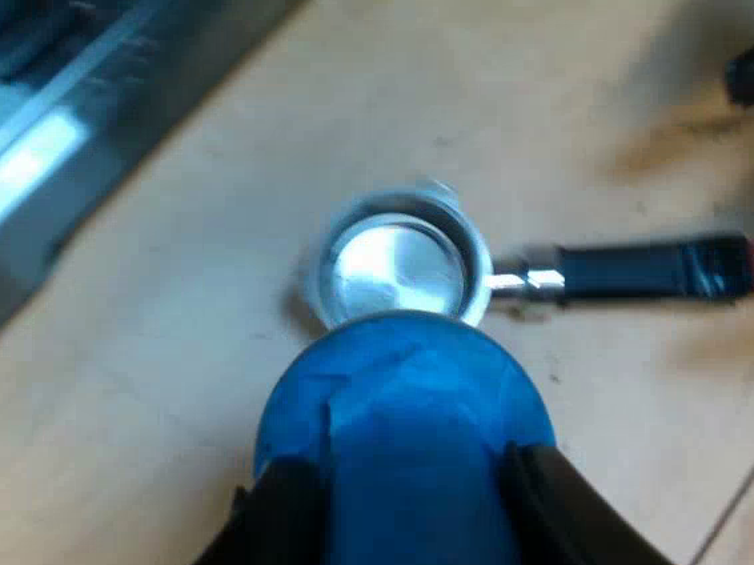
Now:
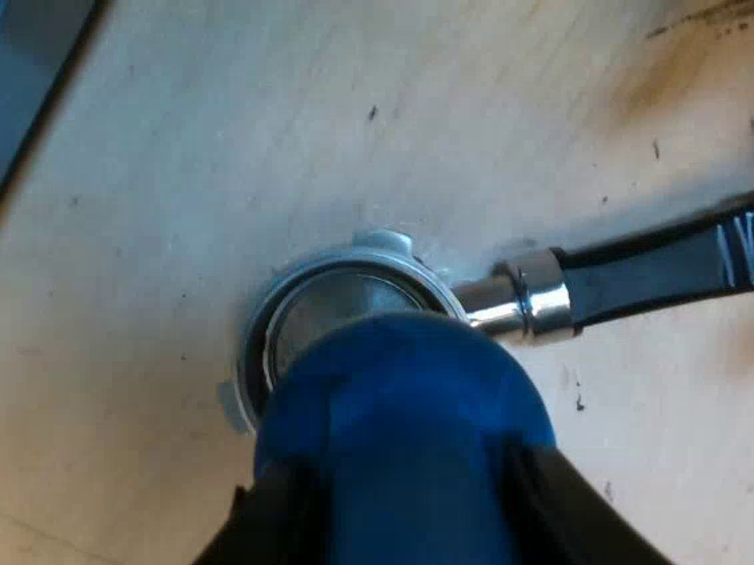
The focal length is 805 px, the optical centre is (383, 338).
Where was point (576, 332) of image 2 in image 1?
[563, 310]
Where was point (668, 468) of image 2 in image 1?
[620, 439]
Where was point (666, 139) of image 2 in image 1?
[651, 200]
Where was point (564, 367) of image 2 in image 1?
[551, 345]
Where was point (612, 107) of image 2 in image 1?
[614, 170]
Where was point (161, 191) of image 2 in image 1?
[280, 158]
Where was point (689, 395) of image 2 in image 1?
[645, 387]
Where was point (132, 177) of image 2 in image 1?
[261, 145]
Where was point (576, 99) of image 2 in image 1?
[589, 159]
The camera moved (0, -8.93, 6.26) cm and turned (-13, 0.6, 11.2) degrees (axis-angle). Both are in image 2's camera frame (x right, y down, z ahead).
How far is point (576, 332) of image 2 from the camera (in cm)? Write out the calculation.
Match in image 1: (563, 310)
Lens distortion: small
Corrected for the turn = (563, 310) rotated by (13, -0.6, -11.2) degrees = (534, 88)
Shift in y = 88 − 332 = -244 px
Pixels from centre = 88 − 338 = -250 px
Depth = (focal length × move down − pixels from centre × move ahead) ÷ shift = (805 × (-8.93) − (-250) × 6.26) ÷ (-244) = (-7188.65 − (-1565)) ÷ (-244) = -5623.65 ÷ (-244) = 23.0 cm
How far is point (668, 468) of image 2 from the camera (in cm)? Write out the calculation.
Match in image 1: (620, 439)
Lens distortion: small
Corrected for the turn = (620, 439) rotated by (13, -0.6, -11.2) degrees = (609, 209)
Shift in y = 209 − 468 = -259 px
Pixels from centre = 209 − 338 = -129 px
Depth = (focal length × move down − pixels from centre × move ahead) ÷ shift = (805 × (-8.93) − (-129) × 6.26) ÷ (-259) = (-7188.65 − (-807.54)) ÷ (-259) = -6381.11 ÷ (-259) = 24.6 cm
